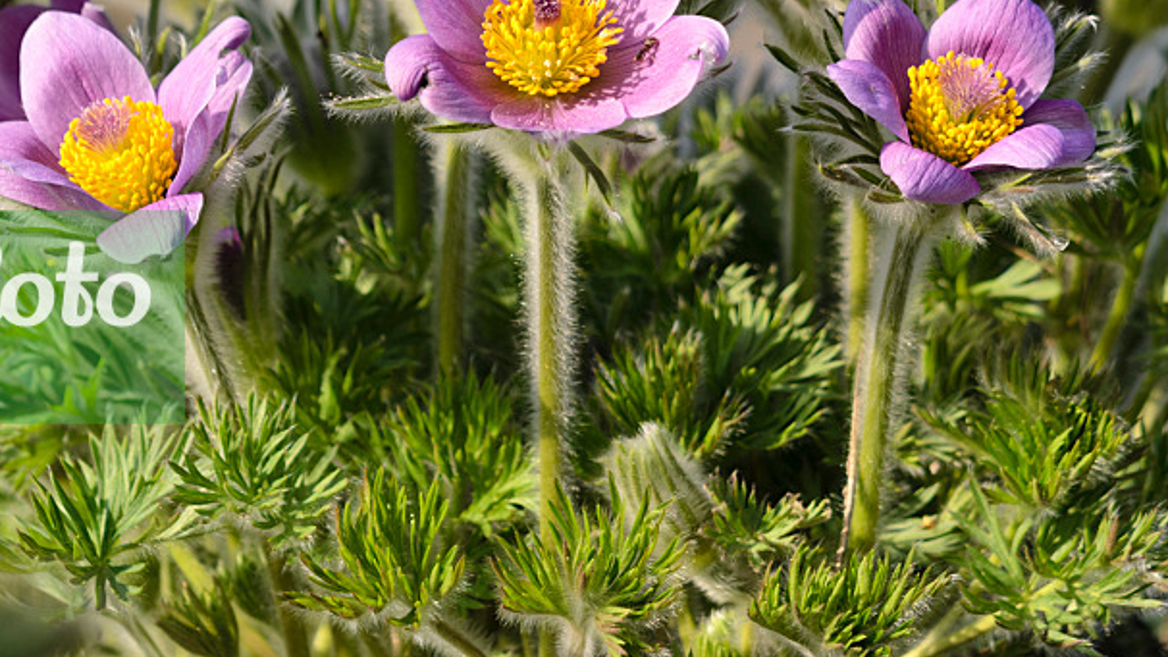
Query: Between the hairy stem seen at column 881, row 376 and the green stem seen at column 552, row 318, what's the distance (centimetres)?
Result: My estimate is 6.2cm.
Query: Find the distance between the green stem seen at column 552, row 318 and the camera. [centimetres]
Result: That's 37.9cm.
